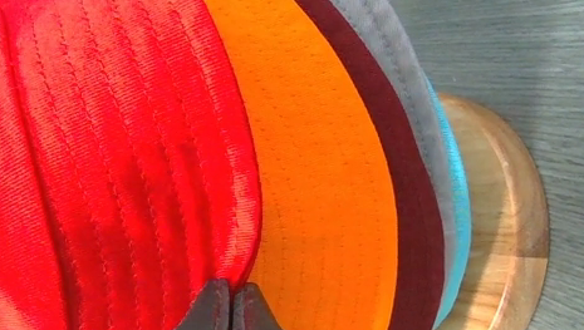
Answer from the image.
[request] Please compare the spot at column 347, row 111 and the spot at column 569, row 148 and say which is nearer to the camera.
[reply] The spot at column 347, row 111
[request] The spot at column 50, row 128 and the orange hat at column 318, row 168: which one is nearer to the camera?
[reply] The spot at column 50, row 128
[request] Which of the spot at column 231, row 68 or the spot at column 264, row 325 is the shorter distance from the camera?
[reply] The spot at column 264, row 325
